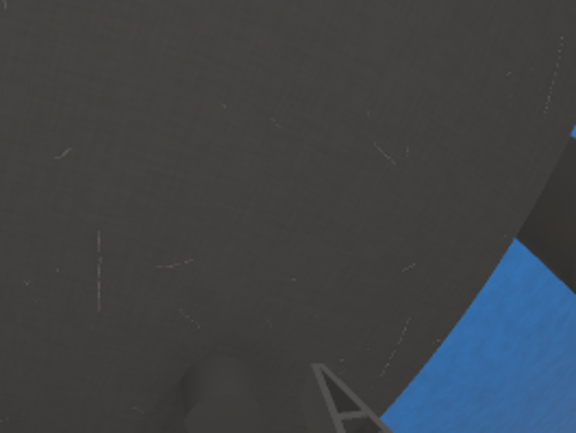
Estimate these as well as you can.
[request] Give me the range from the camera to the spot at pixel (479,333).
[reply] Approximately 52.9 inches.
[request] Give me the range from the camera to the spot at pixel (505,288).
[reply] About 50.4 inches from the camera.
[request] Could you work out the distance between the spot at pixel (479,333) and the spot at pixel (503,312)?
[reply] Close to 3.9 inches.
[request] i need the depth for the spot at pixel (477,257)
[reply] Roughly 9.9 inches from the viewpoint.
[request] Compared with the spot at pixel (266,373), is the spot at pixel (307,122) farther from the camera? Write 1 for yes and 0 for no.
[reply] 0
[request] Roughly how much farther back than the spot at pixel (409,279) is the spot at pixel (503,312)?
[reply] 42.8 inches behind.
